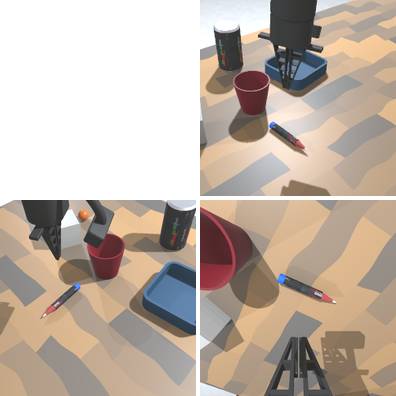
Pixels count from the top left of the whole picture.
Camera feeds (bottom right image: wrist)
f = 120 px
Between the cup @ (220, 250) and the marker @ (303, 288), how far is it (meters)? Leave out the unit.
0.138

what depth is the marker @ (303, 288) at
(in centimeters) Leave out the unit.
19.8

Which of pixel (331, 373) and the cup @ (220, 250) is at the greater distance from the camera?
pixel (331, 373)

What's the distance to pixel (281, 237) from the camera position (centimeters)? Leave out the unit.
18.0

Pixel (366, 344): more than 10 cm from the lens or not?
yes

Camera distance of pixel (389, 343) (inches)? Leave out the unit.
10.2

